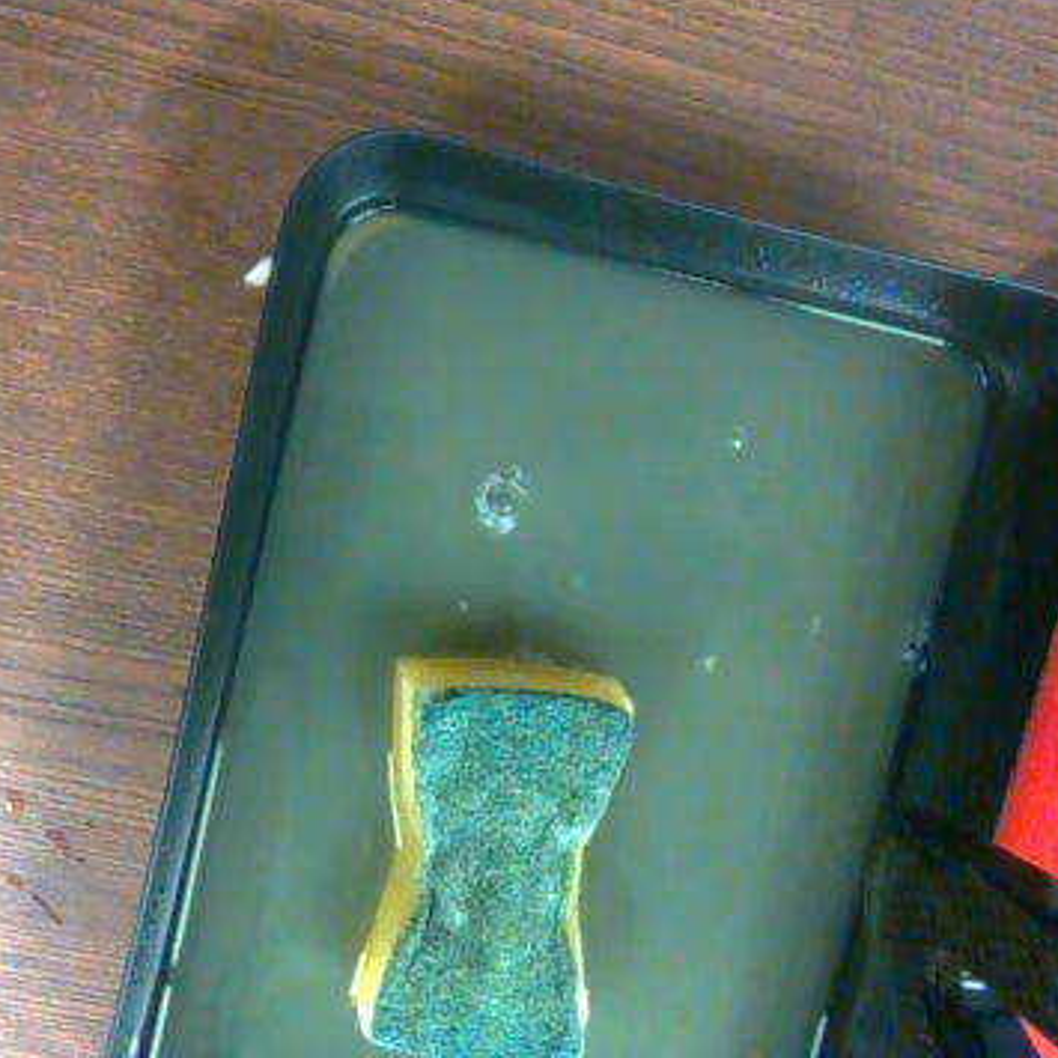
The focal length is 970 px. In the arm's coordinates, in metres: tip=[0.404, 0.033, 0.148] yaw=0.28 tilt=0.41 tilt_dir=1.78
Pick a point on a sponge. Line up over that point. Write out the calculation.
Sponge: pixel (508, 728)
Spot straight below the gripper: (380, 626)
Error right in the picture ~ 0.030 m
Error up in the picture ~ -0.020 m
Picture right, in the arm's axes = (cos(yaw), sin(yaw)) = (cos(0.28), sin(0.28)) = (0.961, 0.276)
Picture up, in the arm's axes = (-sin(yaw), cos(yaw)) = (-0.276, 0.961)
Move = error right * picture right + error up * picture up = 0.030 * (0.961, 0.276) + (-0.020) * (-0.276, 0.961) = (0.034, -0.011) m
Target = tip + move = (0.404, 0.033) + (0.034, -0.011) = (0.438, 0.022) m
Distance to move = sqrt(0.034**2 + (-0.011)**2) = 0.036 m
Lined up before moving (within 0.02 m)? 0.036 >= 0.02, so no
